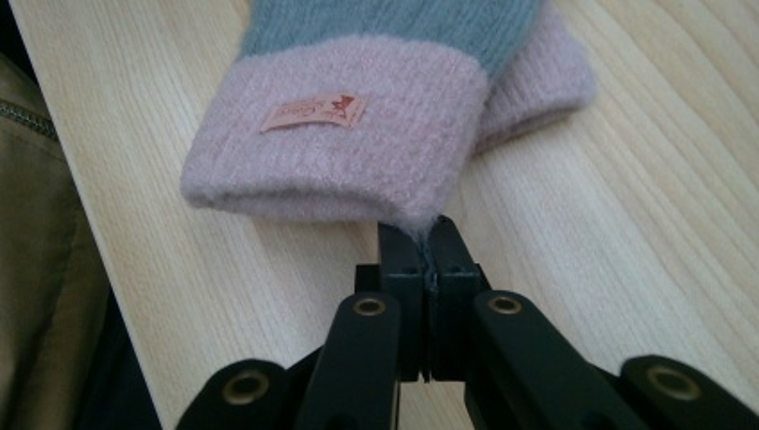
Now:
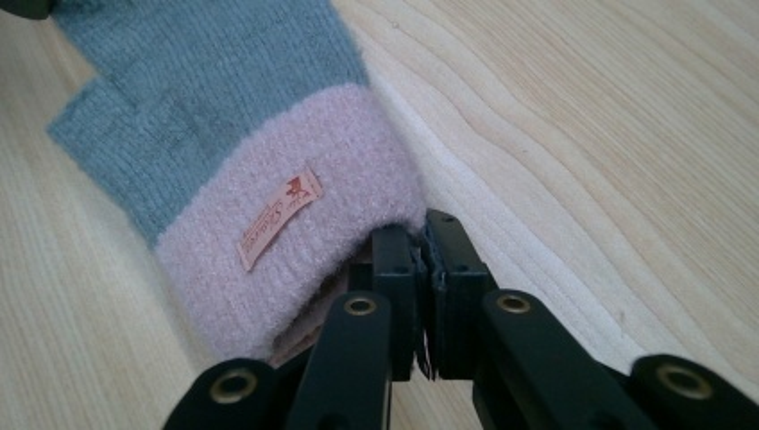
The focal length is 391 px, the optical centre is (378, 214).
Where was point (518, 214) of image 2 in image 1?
[663, 73]
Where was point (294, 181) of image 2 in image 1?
moved
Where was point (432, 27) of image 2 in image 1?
out of view
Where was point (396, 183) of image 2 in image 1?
moved
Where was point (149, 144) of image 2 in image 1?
out of view
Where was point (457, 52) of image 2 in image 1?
out of view
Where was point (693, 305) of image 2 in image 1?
out of view
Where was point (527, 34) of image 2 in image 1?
out of view
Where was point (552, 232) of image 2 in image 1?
[699, 95]
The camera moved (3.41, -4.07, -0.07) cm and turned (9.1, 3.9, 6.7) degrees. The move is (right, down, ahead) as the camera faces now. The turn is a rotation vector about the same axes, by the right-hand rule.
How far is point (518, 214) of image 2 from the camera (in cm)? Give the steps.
In image 1: (663, 73)
Lens distortion: small
Without the rotation = (663, 73) rotated by (-9.1, -3.9, -6.7) degrees = (599, 117)
Shift in y = 117 - 214 = -97 px
Pixels from centre = 117 - 214 = -97 px
Depth = (focal length · move down - pixels from centre · move ahead) / shift = (391 · (-4.07) - (-97) · (-0.07)) / (-97) = (-1591.37 - 6.79) / (-97) = -1598.16 / (-97) = 16.5 cm
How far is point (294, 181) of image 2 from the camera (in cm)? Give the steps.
In image 1: it moved, so can't triangulate
Estimated depth ≈ 11.5 cm
